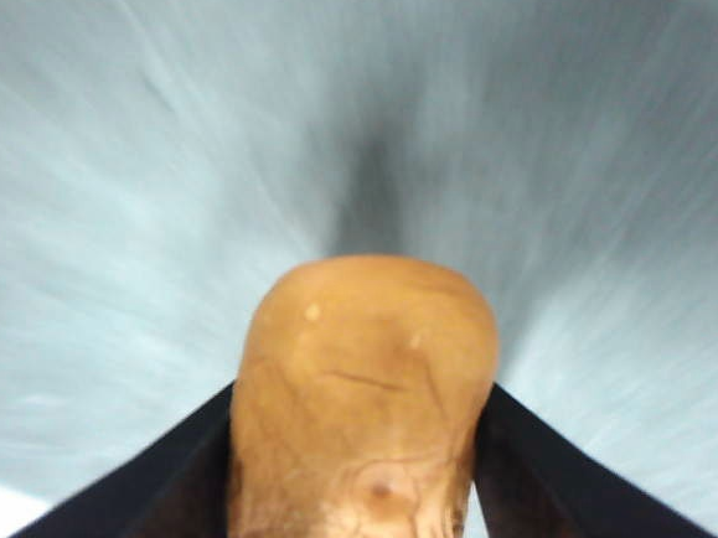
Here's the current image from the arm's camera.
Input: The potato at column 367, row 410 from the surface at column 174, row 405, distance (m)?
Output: Approximately 0.106 m.
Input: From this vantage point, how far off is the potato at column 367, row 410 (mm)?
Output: Maybe 85 mm.
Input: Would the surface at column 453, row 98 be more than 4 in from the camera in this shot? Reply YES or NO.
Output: YES
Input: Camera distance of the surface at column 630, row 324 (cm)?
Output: It's roughly 15.3 cm from the lens.
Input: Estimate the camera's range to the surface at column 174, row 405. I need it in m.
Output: Close to 0.172 m.
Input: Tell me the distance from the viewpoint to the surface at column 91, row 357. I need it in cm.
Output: The surface at column 91, row 357 sits about 16.8 cm away.
